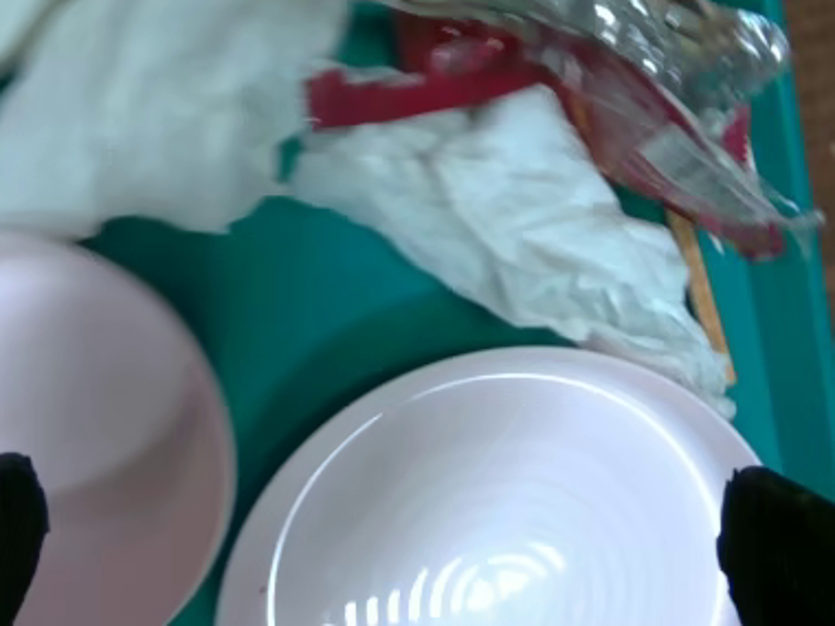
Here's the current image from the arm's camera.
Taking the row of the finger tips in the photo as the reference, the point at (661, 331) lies above it.
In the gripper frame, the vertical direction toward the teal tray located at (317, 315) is down.
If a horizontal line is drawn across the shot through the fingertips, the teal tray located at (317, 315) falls above it.
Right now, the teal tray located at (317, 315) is 0.131 m from the gripper tips.
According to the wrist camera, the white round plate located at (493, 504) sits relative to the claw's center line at 0.110 m down.
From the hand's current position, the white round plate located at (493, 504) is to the right.
